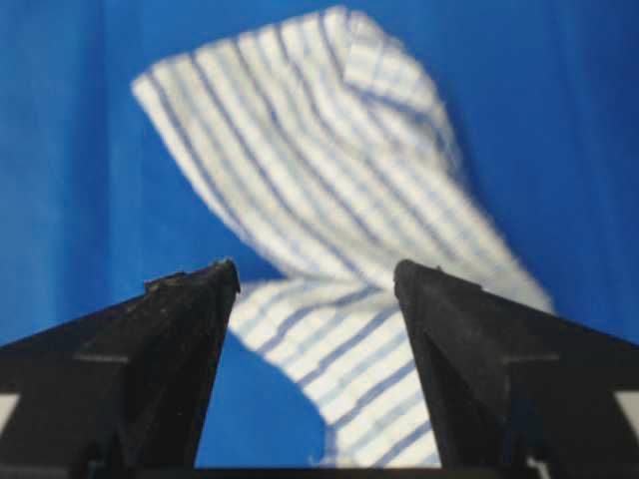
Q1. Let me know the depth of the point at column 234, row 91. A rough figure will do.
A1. Estimated at 14 inches.

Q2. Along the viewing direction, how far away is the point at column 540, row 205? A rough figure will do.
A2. About 14 inches.

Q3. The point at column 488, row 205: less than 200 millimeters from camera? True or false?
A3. False

